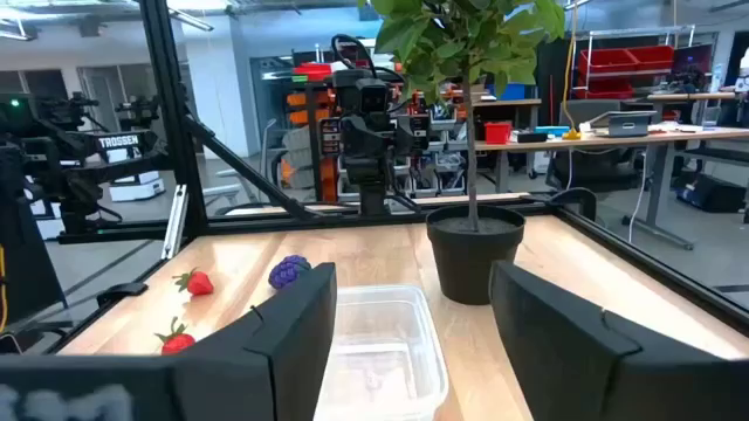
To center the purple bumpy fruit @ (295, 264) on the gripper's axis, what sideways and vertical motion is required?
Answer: Go 0.118 meters left and 0.187 meters down.
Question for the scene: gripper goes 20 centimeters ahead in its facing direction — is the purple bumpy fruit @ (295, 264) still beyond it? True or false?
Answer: true
